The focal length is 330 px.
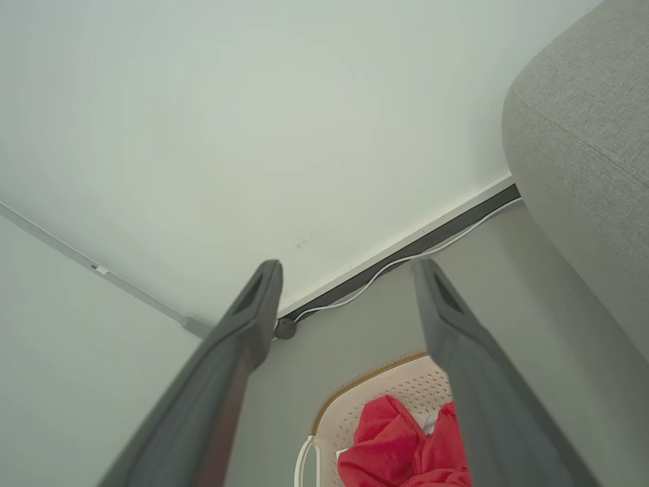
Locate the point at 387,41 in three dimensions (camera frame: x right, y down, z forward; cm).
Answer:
(9.6, -30.8, 49.8)

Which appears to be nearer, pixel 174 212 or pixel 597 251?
pixel 597 251

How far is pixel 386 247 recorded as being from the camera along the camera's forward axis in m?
0.746

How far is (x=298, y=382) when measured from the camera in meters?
0.752

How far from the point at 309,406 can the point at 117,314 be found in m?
0.467

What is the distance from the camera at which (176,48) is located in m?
0.505

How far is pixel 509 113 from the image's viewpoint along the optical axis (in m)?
0.390

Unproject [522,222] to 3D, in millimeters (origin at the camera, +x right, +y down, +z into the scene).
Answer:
(372, -40, 608)

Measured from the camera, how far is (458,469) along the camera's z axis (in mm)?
361

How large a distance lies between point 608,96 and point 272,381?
0.804 metres

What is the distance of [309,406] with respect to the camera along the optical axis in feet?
2.249

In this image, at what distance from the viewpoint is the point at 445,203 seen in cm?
67.7

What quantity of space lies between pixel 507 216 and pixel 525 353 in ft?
0.924

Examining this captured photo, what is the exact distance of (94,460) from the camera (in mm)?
578

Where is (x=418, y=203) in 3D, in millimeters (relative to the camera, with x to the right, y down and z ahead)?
(196, -83, 678)

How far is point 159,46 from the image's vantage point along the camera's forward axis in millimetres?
502

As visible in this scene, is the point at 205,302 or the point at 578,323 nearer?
the point at 578,323

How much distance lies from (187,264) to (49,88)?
0.410 metres

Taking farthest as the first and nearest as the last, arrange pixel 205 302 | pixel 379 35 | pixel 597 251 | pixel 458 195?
pixel 205 302 > pixel 458 195 > pixel 379 35 > pixel 597 251

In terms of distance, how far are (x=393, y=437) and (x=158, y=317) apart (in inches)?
25.29

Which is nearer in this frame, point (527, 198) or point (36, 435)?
point (527, 198)

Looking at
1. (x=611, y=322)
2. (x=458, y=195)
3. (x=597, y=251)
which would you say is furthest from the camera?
(x=458, y=195)

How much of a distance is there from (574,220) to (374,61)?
0.377 metres
